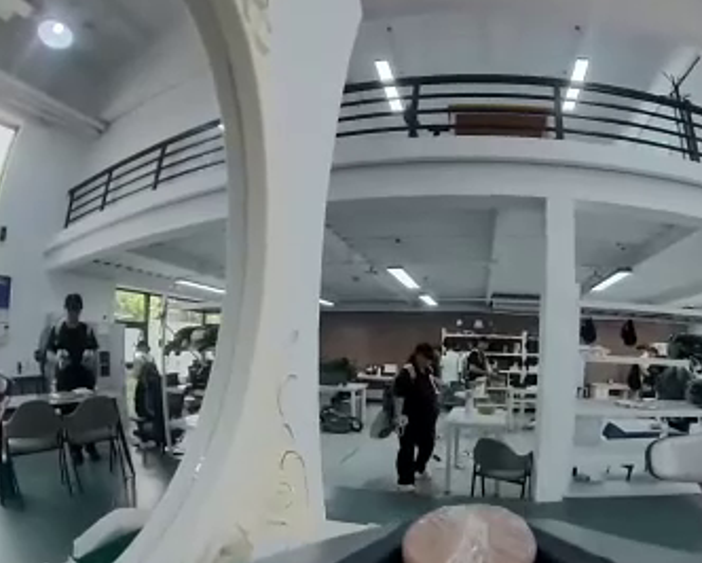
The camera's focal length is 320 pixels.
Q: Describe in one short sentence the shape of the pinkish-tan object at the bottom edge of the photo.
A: It is rounded, like a dome or disc.
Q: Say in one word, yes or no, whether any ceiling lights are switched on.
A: Yes
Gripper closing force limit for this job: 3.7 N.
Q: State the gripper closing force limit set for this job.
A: 3.7 N
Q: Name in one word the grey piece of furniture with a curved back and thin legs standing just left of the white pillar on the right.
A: Chair
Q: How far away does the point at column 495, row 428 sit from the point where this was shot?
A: about 2.42 meters
